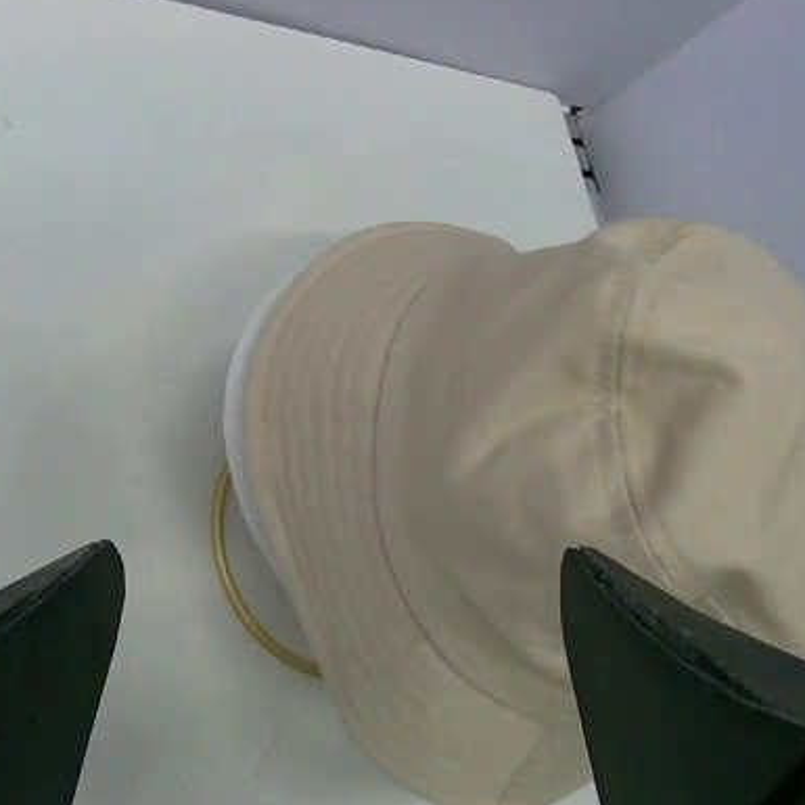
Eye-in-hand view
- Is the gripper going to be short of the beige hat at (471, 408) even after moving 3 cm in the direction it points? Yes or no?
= Yes
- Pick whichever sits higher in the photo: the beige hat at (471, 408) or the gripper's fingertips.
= The beige hat at (471, 408)
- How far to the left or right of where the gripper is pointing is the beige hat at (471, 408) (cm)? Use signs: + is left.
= -3
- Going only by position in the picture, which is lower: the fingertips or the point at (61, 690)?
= The point at (61, 690)
